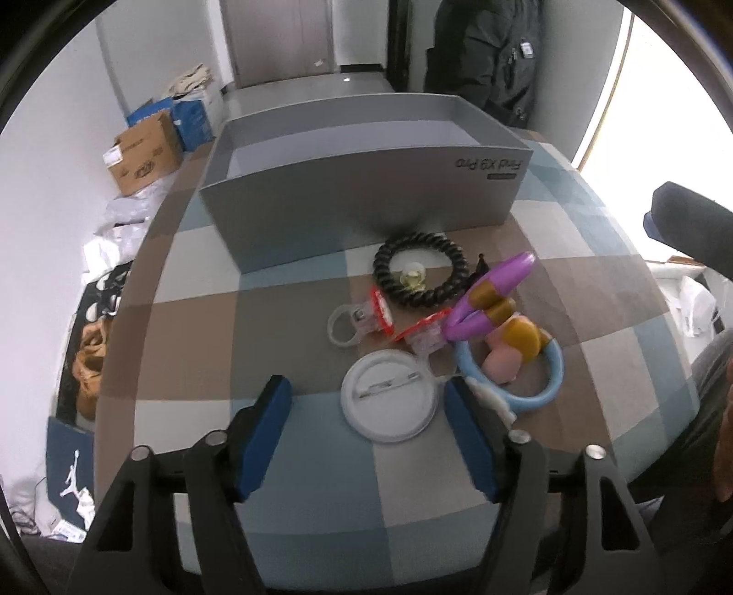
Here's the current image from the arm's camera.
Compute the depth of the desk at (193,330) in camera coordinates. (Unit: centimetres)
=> 13.7 centimetres
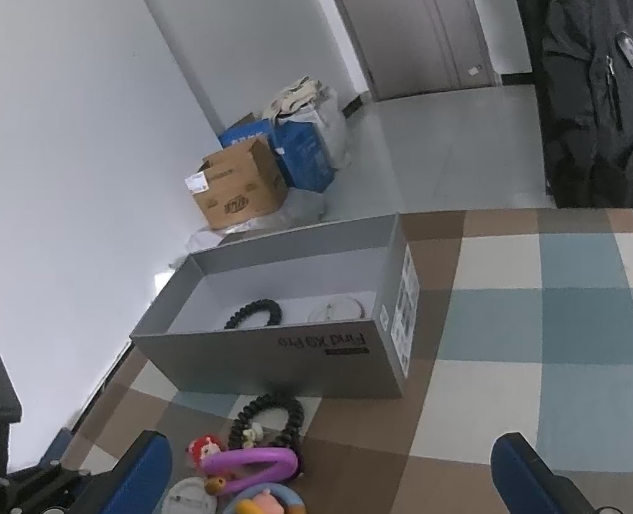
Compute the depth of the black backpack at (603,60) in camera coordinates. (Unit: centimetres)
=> 27.7 centimetres
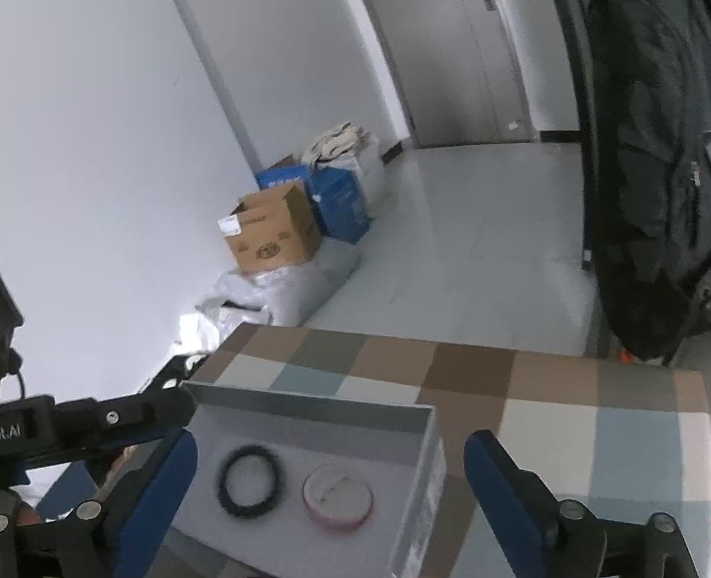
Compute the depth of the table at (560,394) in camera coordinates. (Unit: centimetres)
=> 21.1 centimetres
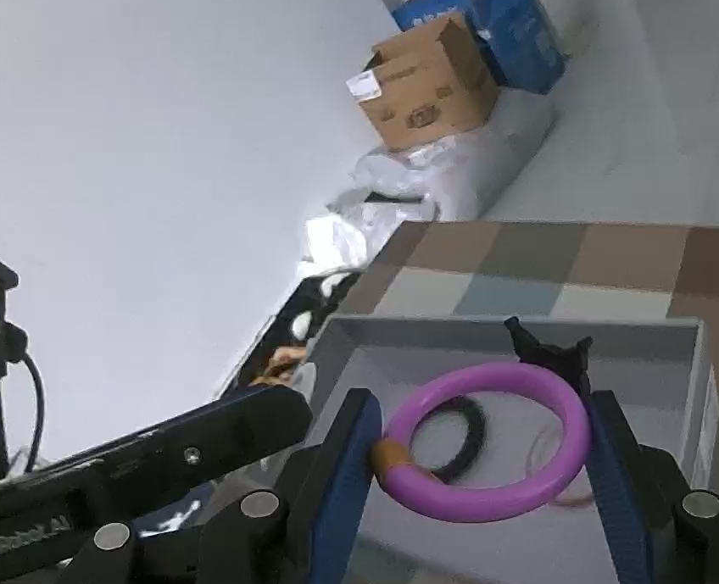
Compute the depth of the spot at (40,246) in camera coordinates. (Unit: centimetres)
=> 86.6 centimetres
